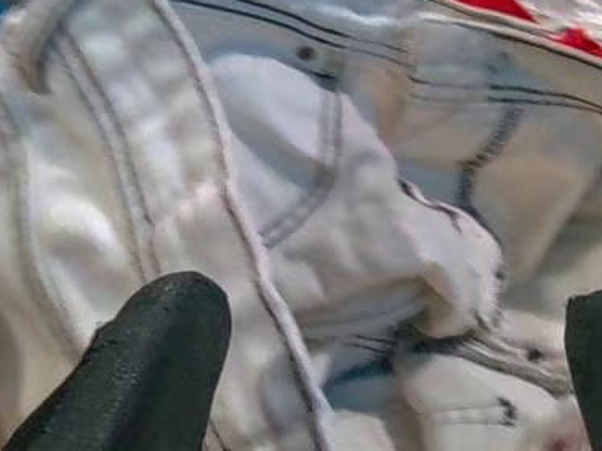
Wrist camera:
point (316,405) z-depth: 0.136m
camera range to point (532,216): 0.313m
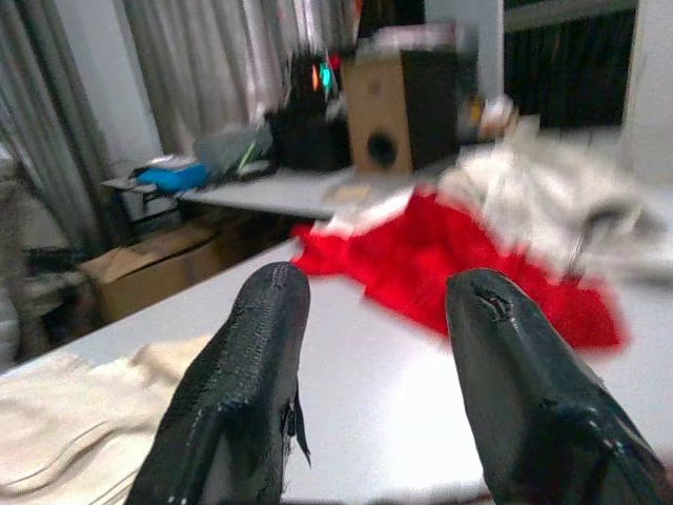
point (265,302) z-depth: 0.079m
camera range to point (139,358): 0.473m
